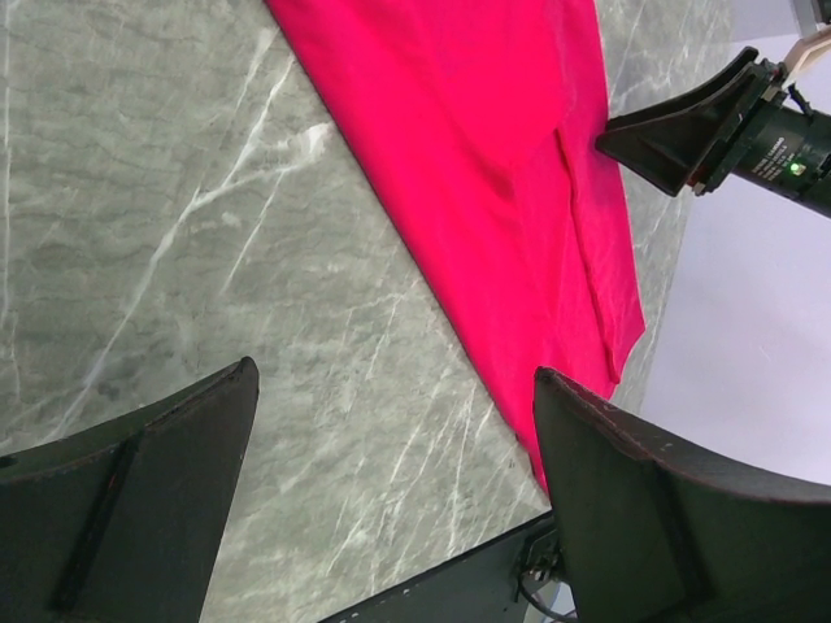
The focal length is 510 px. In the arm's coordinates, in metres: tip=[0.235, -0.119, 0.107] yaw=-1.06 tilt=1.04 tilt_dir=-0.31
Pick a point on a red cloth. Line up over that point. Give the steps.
Red cloth: pixel (465, 104)
Spot straight below the gripper: (215, 317)
Error right in the image ~ 0.159 m
Error up in the image ~ 0.099 m
Image right, in the arm's axes = (cos(yaw), sin(yaw)) = (cos(-1.06), sin(-1.06)) = (0.489, -0.872)
Image up, in the arm's axes = (-sin(yaw), cos(yaw)) = (0.872, 0.489)
Move = error right * image right + error up * image up = 0.159 * (0.489, -0.872) + 0.099 * (0.872, 0.489) = (0.164, -0.090) m
Goal = tip + move = (0.235, -0.119) + (0.164, -0.090) = (0.399, -0.209) m
Length of the move = sqrt(0.164**2 + (-0.090)**2) = 0.187 m
Already lined up (within 0.02 m)? 0.187 >= 0.02, so no
